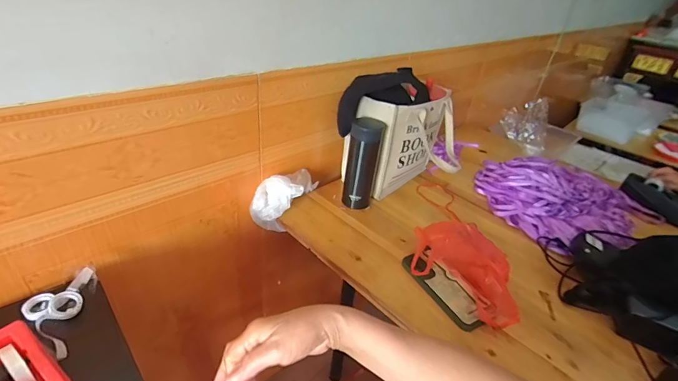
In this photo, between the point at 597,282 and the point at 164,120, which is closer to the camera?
the point at 164,120

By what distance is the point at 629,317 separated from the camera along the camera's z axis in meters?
0.540

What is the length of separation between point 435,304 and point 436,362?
22.2cm

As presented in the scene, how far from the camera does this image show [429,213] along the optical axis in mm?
784

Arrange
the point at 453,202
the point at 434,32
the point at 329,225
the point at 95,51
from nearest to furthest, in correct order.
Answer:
the point at 95,51 < the point at 329,225 < the point at 453,202 < the point at 434,32

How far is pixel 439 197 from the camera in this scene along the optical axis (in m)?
0.851

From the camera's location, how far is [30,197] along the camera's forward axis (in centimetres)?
46.6

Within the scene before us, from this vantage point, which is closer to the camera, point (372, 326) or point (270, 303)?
point (372, 326)

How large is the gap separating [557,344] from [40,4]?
0.840 metres

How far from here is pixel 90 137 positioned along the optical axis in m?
0.483

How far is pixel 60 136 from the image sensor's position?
0.461 m

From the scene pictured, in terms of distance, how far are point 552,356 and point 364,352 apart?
0.325 metres

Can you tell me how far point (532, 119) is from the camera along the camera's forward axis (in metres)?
0.914

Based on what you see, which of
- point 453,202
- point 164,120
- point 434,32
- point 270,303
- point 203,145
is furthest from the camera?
point 434,32

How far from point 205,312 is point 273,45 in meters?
0.597

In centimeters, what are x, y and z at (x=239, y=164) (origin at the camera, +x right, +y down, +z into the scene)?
(-19.4, -5.0, 68.4)

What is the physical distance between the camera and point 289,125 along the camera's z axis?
723 millimetres

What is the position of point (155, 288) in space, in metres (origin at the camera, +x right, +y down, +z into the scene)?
(-0.351, 0.188, 0.672)

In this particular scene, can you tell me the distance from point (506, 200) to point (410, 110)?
33.1 cm

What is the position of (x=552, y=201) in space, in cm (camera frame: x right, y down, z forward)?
(47.5, 2.4, 78.0)

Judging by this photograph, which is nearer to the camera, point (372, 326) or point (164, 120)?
point (372, 326)

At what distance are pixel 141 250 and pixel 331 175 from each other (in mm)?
443

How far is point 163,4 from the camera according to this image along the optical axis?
491 mm
